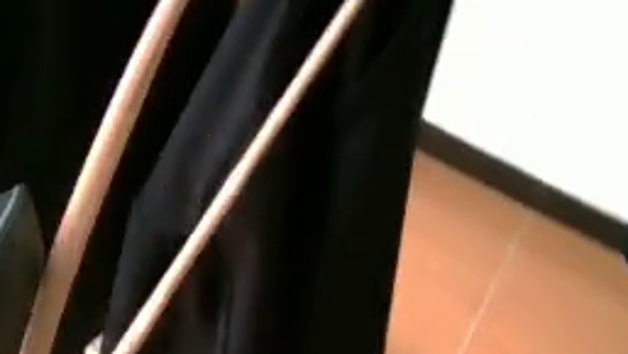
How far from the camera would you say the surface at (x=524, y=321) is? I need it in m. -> roughly 1.61 m
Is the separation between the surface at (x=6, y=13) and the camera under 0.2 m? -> no
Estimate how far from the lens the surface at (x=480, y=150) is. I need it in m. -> roughly 1.75 m
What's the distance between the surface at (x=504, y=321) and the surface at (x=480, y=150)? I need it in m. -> roughly 0.38 m
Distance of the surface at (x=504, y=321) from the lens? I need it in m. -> roughly 1.60 m
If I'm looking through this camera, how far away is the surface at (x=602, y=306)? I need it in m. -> roughly 1.68 m
